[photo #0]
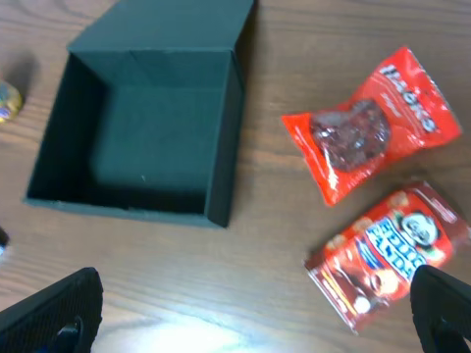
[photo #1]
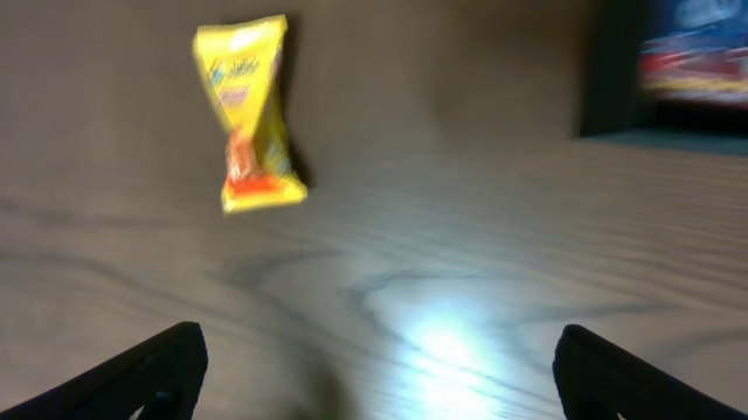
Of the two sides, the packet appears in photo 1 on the left.
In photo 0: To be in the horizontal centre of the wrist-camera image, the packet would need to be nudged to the left.
